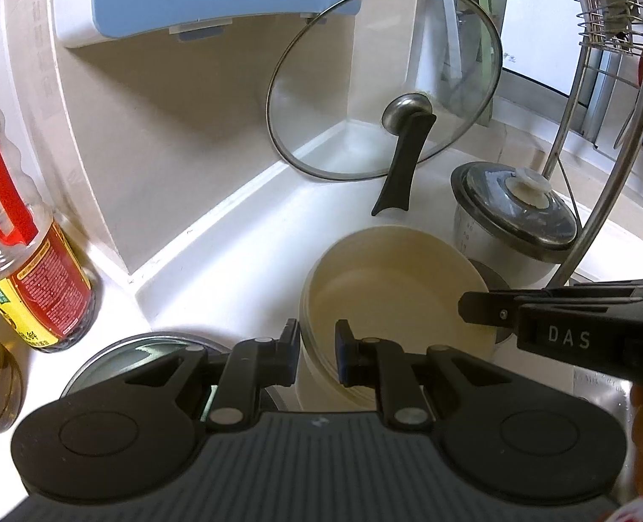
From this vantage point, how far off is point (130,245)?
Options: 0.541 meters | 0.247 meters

0.247 meters

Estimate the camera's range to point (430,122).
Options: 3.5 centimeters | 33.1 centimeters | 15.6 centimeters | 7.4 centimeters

33.1 centimeters

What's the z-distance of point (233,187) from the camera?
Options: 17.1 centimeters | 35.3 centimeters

35.3 centimeters

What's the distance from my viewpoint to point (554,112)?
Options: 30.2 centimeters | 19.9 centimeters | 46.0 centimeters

46.0 centimeters

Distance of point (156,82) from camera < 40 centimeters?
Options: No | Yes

Yes

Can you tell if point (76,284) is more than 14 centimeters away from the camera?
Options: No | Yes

Yes

